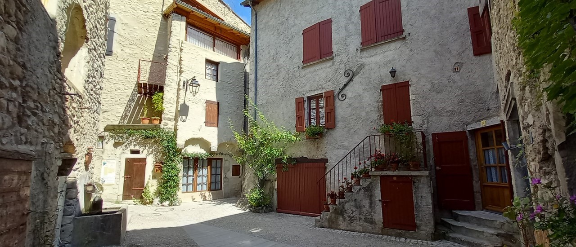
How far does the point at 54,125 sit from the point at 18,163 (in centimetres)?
114

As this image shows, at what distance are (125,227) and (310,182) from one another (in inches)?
196

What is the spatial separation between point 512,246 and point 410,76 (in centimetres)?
432

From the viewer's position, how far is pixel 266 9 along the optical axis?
11.1 m

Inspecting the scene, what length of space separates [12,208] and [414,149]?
7116 millimetres

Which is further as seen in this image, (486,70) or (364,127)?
(364,127)

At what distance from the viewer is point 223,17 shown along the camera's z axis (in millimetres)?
15039

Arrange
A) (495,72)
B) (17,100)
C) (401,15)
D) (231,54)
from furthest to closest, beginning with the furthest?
(231,54) → (401,15) → (495,72) → (17,100)

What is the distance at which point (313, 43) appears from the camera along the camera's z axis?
30.5 feet

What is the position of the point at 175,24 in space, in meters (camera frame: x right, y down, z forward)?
(-4.82, -4.24, 11.89)

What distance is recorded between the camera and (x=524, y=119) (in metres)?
3.53

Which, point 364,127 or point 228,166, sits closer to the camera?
point 364,127

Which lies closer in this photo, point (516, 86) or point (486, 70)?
point (516, 86)

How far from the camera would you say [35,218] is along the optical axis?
135 inches

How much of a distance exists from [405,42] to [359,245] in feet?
17.6

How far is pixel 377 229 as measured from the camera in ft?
20.3

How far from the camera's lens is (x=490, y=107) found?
6.13 m

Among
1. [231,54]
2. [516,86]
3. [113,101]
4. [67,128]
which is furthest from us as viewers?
[231,54]

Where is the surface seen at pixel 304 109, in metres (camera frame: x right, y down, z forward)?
(0.54, -0.46, 9.09)

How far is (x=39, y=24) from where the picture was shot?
3.40 meters

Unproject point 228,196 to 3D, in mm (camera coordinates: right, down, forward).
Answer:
(-2686, 3314, 12531)

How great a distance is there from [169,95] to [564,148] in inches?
460

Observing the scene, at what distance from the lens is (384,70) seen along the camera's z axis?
7.78 meters
